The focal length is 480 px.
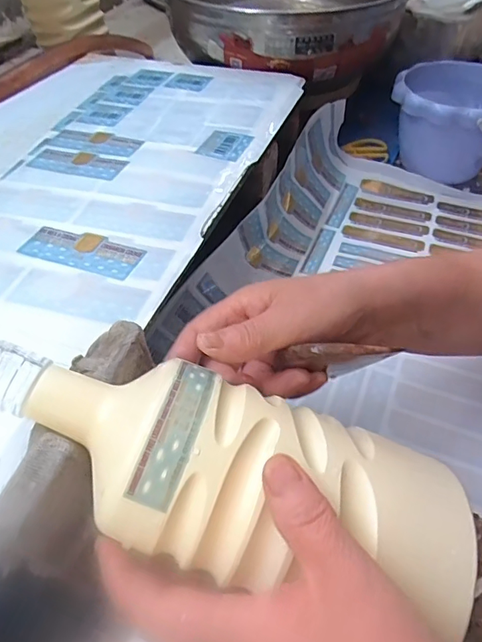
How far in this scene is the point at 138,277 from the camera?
0.335 metres

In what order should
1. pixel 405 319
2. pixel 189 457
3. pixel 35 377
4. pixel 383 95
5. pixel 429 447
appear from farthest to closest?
pixel 383 95 → pixel 429 447 → pixel 405 319 → pixel 35 377 → pixel 189 457

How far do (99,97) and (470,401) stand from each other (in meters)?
0.486

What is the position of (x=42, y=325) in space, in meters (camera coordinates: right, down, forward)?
(-0.127, 0.002, 0.314)

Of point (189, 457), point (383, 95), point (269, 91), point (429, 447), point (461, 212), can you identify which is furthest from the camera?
point (383, 95)

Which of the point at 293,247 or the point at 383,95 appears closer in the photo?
the point at 293,247

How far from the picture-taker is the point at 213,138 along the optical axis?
0.447m

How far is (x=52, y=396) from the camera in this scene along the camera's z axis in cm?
23.5

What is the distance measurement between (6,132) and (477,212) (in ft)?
1.764

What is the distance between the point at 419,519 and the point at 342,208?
42.4cm

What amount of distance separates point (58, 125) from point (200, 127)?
0.486ft

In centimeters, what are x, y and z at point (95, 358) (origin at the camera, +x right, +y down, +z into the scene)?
(-7.6, 1.9, 25.8)

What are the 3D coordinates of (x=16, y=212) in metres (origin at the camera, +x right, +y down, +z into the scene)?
(-0.183, -0.089, 0.393)

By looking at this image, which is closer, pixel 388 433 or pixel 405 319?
pixel 405 319

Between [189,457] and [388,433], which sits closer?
[189,457]

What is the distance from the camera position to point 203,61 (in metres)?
0.567

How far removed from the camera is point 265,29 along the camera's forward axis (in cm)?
50.6

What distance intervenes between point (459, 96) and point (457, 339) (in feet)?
1.373

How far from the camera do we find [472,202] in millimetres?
581

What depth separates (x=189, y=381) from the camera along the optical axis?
0.237m

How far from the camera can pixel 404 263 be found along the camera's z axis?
29.9 centimetres

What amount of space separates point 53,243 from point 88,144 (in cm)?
14.5

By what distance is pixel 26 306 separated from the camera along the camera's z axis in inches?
12.81
